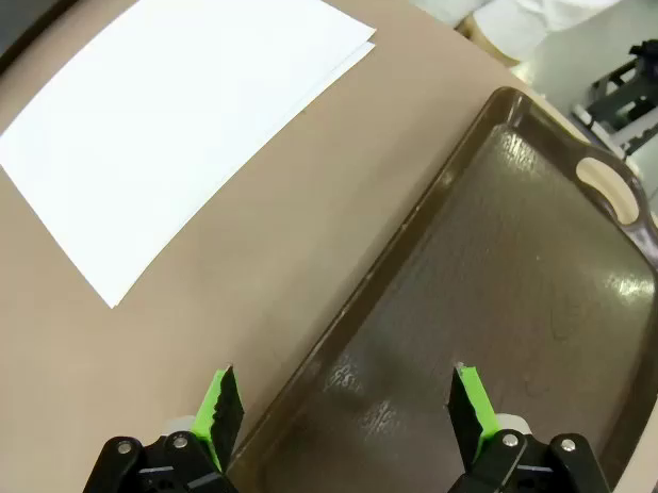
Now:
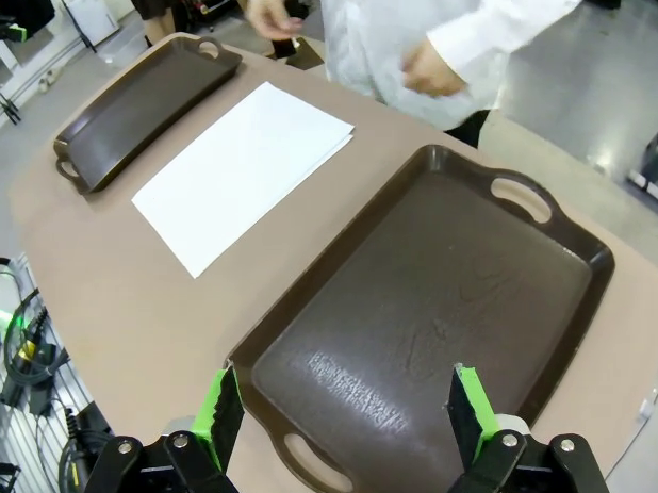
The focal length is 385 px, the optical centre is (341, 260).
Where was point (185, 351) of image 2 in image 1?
hidden
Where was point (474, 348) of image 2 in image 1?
[560, 400]
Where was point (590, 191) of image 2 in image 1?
hidden
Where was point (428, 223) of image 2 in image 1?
[507, 213]
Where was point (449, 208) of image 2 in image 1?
[531, 191]
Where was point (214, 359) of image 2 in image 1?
hidden
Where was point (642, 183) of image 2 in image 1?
[587, 121]
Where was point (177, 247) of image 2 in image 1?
[71, 241]
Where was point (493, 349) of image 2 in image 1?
[578, 398]
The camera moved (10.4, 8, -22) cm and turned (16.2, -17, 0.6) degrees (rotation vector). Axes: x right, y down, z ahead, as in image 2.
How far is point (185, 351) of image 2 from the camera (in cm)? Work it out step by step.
Match in image 1: hidden, so can't triangulate
Estimated depth ≈ 42.9 cm
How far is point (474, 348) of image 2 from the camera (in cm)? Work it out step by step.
Match in image 1: (560, 400)
Lens distortion: too large to triangulate
Estimated depth ≈ 37.7 cm
